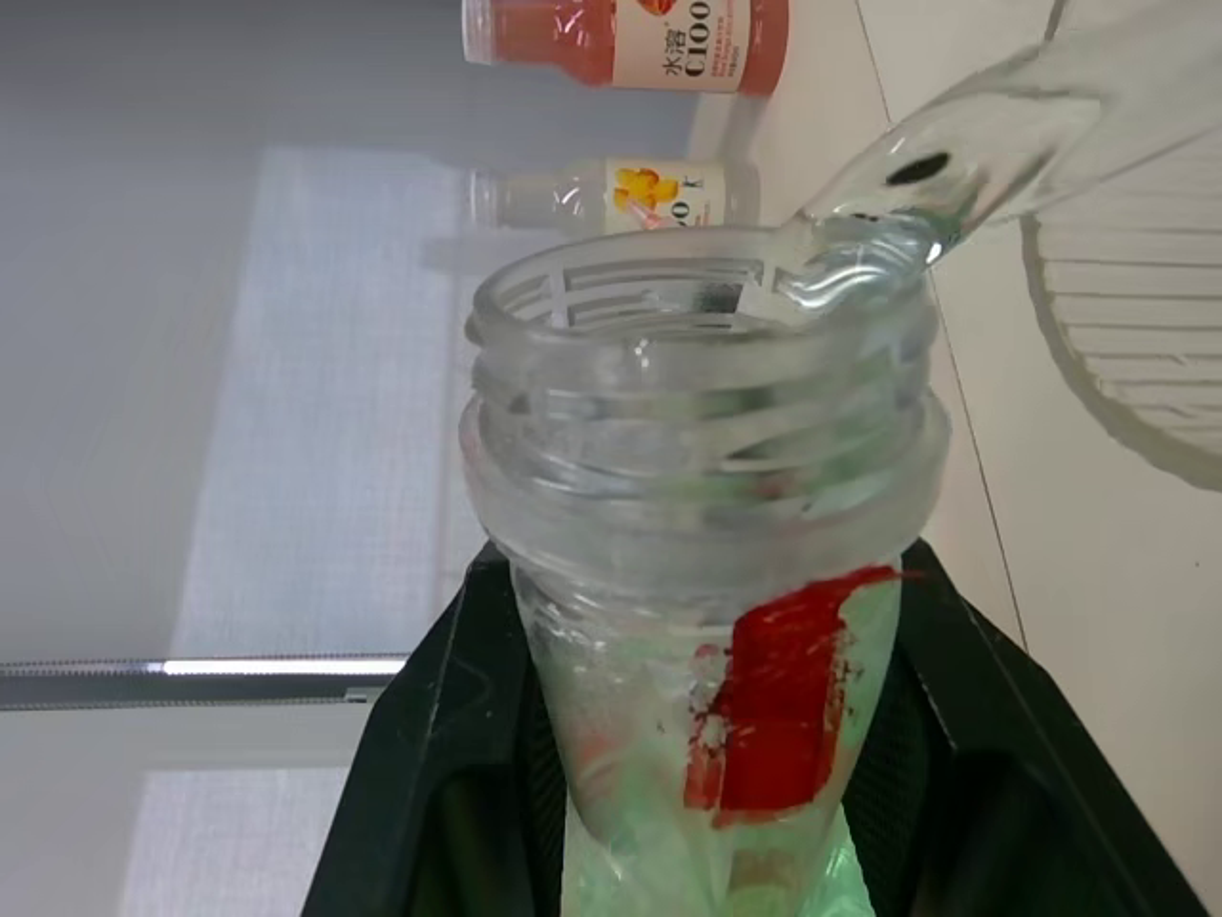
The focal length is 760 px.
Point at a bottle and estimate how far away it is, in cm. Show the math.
Pixel: (701, 46)
Opposite edges: (464, 47), (785, 47)
Span in the image = 785 − 464 = 321 px
True span ≈ 20.1 cm
Distance = focal length × true span / span in the image = 760 × 20.1 / 321 = 47.6 cm
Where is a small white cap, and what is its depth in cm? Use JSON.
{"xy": [482, 46], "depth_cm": 47.2}
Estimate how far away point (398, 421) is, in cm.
72.0
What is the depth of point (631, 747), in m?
0.061
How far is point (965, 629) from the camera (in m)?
0.065
